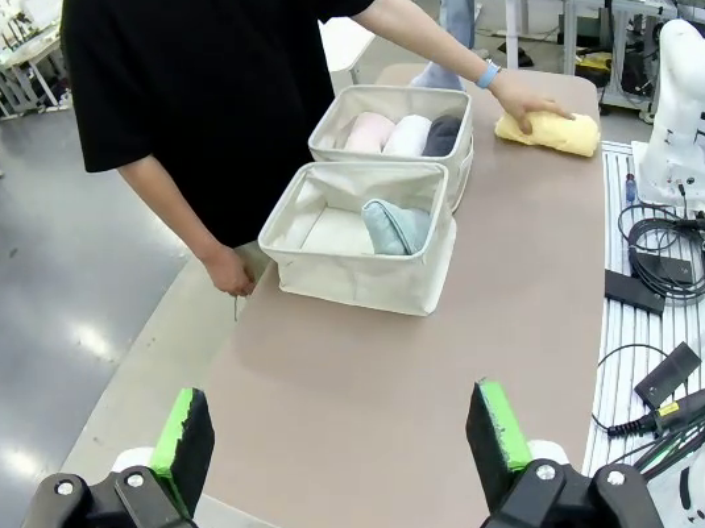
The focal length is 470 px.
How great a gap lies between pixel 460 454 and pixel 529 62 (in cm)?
310.1

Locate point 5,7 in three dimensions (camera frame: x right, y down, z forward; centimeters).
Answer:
(-385.3, -297.3, 378.1)

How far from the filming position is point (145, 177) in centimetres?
74.7

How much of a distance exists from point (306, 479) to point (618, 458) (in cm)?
51.0

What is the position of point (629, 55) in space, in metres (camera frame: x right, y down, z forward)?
(1.726, -1.316, 2.436)

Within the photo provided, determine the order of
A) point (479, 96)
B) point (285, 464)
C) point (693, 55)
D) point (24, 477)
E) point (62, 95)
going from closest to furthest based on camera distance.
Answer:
point (285, 464)
point (693, 55)
point (479, 96)
point (24, 477)
point (62, 95)

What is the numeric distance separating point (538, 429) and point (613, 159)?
850 millimetres

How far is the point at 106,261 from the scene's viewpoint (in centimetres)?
246.5

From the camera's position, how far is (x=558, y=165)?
0.927 metres

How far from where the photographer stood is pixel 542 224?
0.831m

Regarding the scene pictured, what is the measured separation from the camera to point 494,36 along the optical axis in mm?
3353

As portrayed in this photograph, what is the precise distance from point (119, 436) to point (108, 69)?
163.5 cm

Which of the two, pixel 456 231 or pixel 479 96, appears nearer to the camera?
pixel 456 231

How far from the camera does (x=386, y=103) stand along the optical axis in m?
0.954

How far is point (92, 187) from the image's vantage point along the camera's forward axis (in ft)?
9.890

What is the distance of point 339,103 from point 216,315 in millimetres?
1363

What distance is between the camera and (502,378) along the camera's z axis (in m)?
0.660

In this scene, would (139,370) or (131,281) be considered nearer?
(139,370)

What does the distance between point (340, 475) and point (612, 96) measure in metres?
2.659

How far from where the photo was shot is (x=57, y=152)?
3.576 m

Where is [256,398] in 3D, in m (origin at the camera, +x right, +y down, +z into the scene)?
(-0.150, 0.209, 0.712)

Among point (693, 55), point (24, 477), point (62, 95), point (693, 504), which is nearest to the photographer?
point (693, 504)

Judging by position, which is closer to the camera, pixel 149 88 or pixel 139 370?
pixel 149 88
